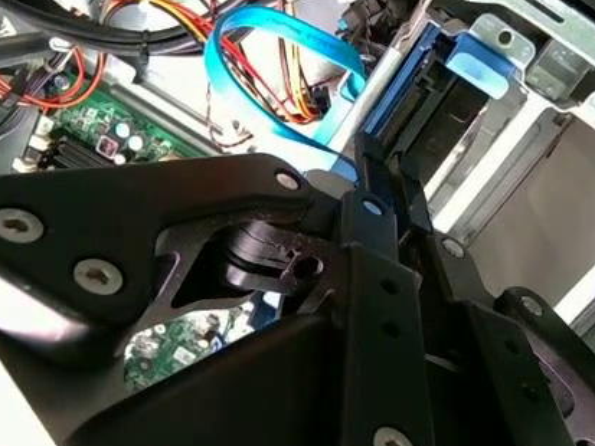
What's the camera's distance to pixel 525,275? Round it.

Roughly 23 cm from the viewpoint.

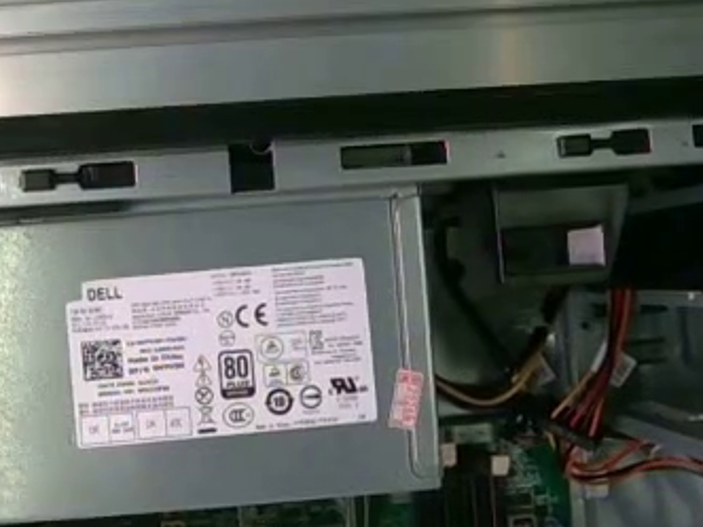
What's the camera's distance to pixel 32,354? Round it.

Roughly 20 cm from the viewpoint.

